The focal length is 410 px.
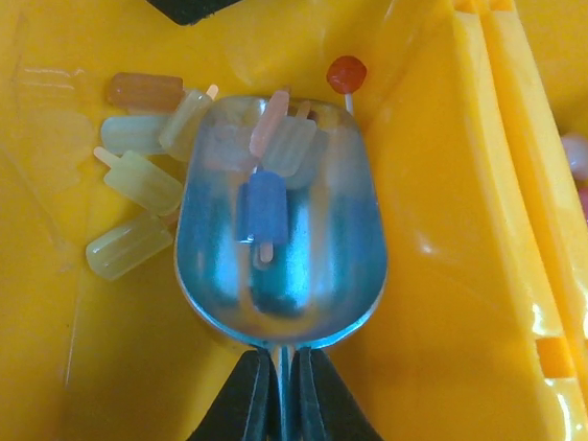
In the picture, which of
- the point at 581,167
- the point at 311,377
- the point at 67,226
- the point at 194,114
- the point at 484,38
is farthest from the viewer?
the point at 581,167

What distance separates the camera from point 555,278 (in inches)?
3.25

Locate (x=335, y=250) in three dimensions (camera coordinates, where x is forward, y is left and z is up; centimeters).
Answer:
(11.7, -1.2, -0.8)

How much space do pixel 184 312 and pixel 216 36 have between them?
9.4 centimetres

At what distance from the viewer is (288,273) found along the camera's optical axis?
4.44 inches

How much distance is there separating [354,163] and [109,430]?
0.11 metres

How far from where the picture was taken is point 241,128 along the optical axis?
13.9 cm

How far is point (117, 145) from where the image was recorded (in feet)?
0.49

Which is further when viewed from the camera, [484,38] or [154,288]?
[154,288]

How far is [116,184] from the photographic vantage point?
0.14 meters

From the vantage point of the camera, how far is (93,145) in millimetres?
145

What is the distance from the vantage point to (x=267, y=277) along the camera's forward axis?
0.366 feet

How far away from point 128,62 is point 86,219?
0.06 m

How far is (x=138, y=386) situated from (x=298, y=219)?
7.3 cm

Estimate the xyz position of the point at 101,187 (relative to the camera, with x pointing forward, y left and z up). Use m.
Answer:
(0.144, 0.069, 0.012)

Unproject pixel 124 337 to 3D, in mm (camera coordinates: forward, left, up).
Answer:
(129, 54, -37)

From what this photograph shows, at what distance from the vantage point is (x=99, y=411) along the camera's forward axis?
0.12 m

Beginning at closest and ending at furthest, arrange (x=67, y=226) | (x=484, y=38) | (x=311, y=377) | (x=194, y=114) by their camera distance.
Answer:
(x=311, y=377) → (x=484, y=38) → (x=67, y=226) → (x=194, y=114)

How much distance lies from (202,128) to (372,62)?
0.206ft

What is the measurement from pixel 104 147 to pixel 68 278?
1.94 inches

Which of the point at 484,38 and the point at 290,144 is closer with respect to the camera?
the point at 484,38

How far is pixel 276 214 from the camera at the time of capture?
12.0 centimetres

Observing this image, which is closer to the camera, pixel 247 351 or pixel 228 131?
pixel 247 351
